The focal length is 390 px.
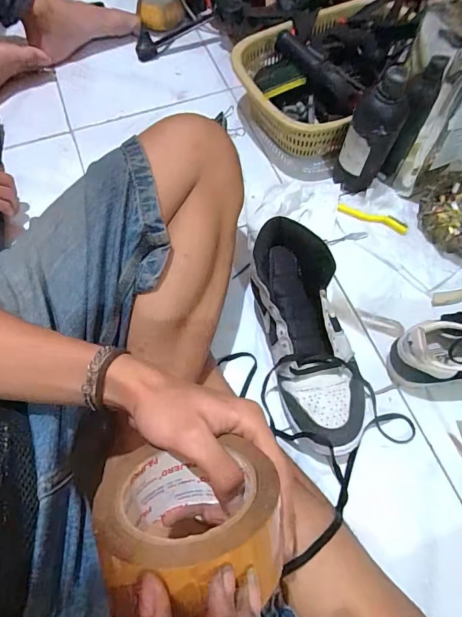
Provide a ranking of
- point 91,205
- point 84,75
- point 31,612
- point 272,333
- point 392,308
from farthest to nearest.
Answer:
point 84,75, point 392,308, point 272,333, point 91,205, point 31,612

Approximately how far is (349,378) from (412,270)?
0.670ft

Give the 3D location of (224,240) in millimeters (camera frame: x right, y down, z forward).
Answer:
(-7, -75, 438)

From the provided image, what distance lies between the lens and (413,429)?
1.541 feet

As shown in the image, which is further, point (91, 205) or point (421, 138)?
point (421, 138)

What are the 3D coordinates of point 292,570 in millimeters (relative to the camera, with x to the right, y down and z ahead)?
(49, 210, 316)

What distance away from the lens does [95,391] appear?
290 mm

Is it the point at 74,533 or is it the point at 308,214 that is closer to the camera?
the point at 74,533

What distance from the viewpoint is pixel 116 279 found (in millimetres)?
382

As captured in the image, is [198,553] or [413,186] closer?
[198,553]

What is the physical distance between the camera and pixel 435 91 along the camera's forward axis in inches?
19.57

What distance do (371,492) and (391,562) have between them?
0.222ft

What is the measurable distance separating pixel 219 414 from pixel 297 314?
0.721 ft

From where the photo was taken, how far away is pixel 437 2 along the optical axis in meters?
0.46

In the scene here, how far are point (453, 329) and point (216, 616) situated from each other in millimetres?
417

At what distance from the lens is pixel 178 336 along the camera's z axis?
16.02 inches

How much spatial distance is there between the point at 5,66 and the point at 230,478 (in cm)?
83.3

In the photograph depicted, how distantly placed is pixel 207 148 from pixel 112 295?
181mm

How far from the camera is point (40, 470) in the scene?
30.9 centimetres

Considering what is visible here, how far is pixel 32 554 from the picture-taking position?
284mm

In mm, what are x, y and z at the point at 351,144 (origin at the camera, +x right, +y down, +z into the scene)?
(172, -233, 560)

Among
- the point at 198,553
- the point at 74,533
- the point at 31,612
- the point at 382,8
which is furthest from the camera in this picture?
the point at 382,8

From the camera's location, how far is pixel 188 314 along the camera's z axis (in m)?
0.41
